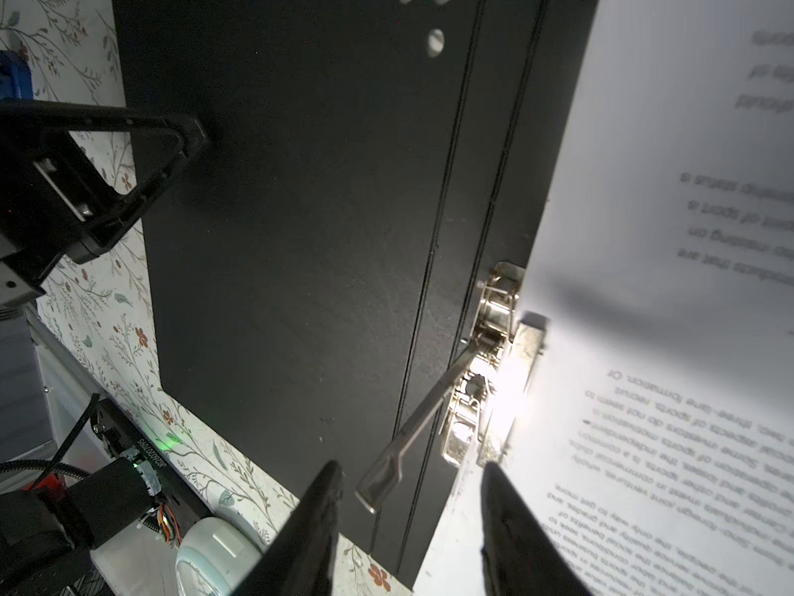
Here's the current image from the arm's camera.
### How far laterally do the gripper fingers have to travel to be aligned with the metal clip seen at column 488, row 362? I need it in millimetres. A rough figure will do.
33 millimeters to the right

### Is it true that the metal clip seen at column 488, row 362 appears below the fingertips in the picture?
no

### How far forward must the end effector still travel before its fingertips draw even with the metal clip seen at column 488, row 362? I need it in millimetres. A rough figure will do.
49 millimeters

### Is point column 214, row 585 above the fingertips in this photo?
no

